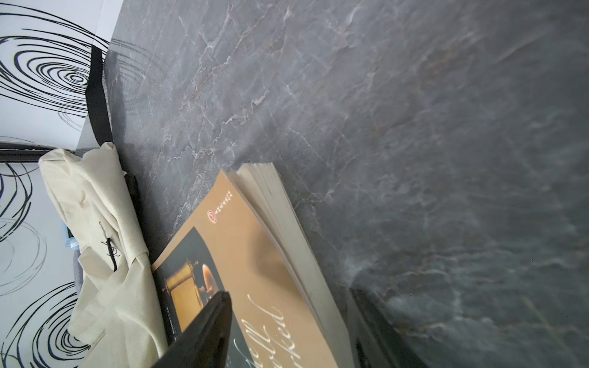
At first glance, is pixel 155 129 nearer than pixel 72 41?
Yes

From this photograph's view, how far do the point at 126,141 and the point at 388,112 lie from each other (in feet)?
1.176

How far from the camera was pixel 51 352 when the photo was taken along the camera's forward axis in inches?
24.31

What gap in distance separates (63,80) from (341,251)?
0.649 m

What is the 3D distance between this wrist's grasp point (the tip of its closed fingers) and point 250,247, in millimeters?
31

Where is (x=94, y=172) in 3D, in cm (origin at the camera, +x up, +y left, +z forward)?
(1.3, 24.4, 25.9)

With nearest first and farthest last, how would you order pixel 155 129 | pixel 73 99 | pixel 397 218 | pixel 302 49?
pixel 397 218 < pixel 302 49 < pixel 155 129 < pixel 73 99

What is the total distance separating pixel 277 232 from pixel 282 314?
0.038 m

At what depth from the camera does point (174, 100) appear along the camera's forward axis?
0.650 ft

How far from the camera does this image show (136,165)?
28.2 cm

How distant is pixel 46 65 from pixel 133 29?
31.5cm

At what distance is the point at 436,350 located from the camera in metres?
0.077

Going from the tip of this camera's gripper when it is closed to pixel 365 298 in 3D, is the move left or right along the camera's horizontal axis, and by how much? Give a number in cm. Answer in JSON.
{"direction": "right", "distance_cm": 3.1}

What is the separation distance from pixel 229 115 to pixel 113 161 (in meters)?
0.241

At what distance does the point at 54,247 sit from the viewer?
66.2cm

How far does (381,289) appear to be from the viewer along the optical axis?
8.9cm

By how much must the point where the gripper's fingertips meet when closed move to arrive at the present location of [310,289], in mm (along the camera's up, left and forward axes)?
(3, -10, 2)

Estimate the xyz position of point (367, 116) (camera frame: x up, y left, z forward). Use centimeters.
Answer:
(2.7, -3.4, 8.8)

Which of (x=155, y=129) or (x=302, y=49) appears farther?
(x=155, y=129)

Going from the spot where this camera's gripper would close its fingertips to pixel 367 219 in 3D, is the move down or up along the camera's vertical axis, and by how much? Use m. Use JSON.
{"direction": "up", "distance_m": 0.036}

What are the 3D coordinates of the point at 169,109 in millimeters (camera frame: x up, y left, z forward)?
(69, 118, 205)

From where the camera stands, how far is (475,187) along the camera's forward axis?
0.067m

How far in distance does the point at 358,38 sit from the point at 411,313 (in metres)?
0.108

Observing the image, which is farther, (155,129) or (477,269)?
(155,129)

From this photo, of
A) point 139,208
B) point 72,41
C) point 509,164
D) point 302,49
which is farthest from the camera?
point 72,41

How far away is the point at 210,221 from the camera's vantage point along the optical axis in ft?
0.428

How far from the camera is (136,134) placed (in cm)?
27.0
